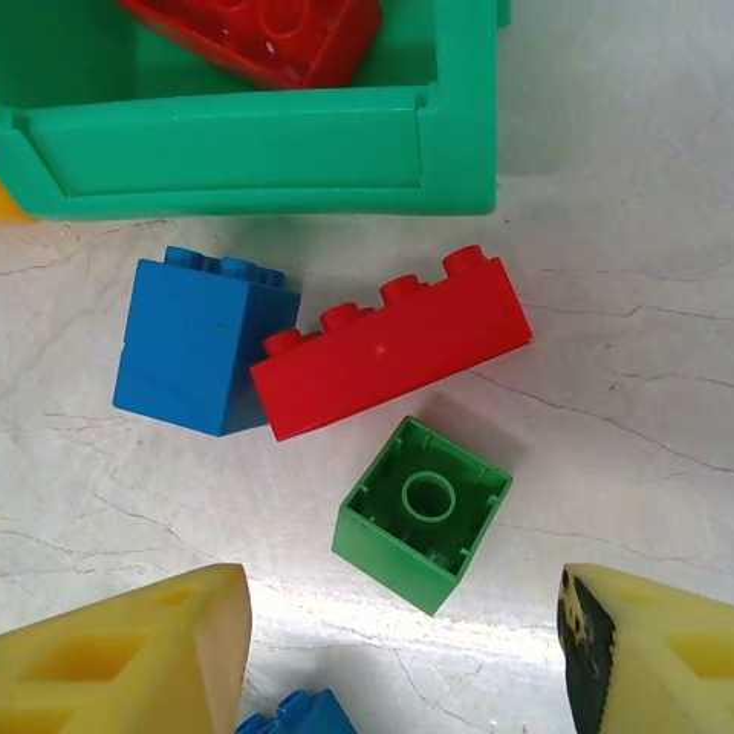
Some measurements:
**Could a parallel gripper set to 10 millimetres close around the red lego at (372, 355)?**
Nope

**What's your best estimate of how long the red lego at (372, 355) is? Use mm. Just the number.**
63

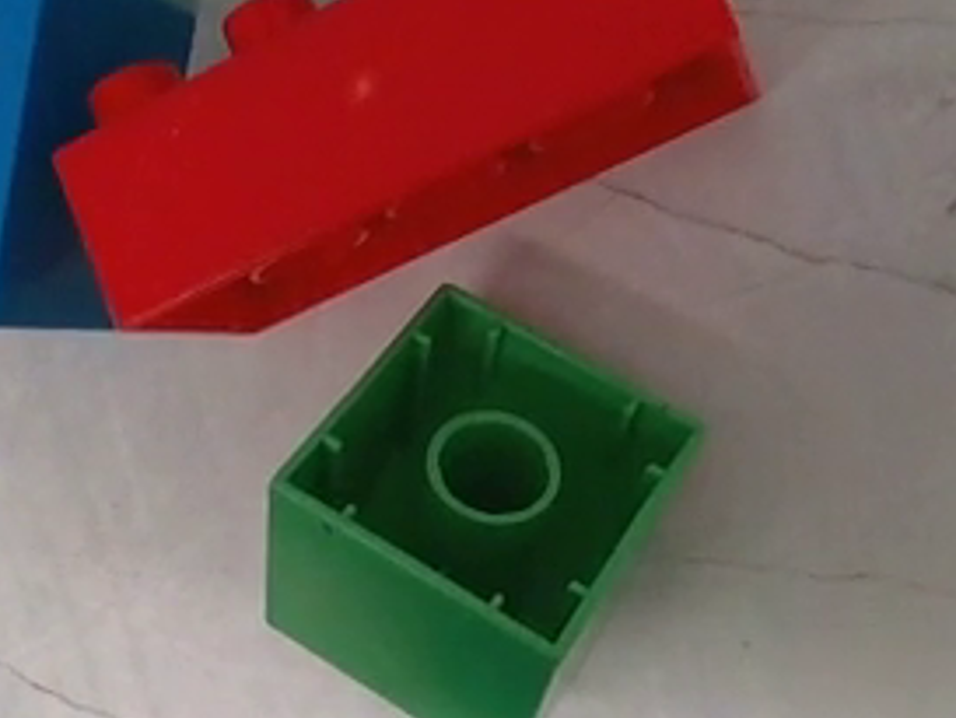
**Could a parallel gripper set to 60 millimetres close around the green lego at (478, 495)?**
Yep

